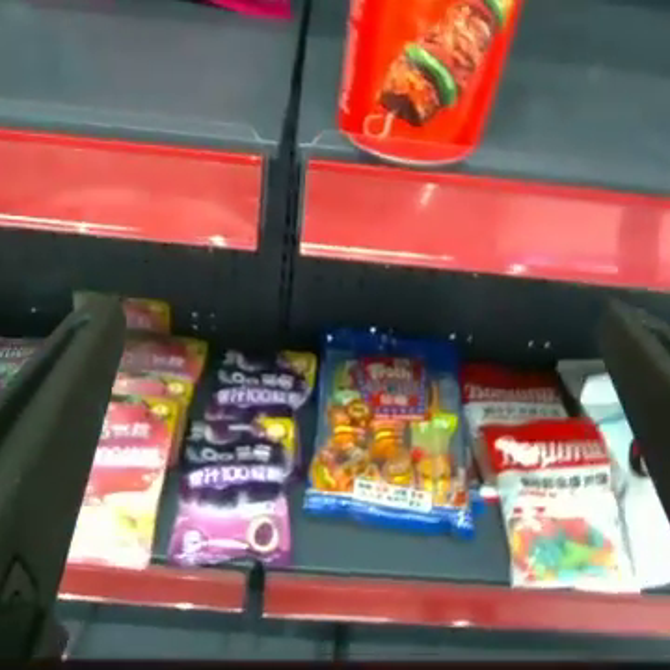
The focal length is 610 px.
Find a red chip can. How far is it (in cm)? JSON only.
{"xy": [425, 45], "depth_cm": 22.2}
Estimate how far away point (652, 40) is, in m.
0.422
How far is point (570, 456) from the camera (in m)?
0.608
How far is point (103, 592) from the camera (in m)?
0.537
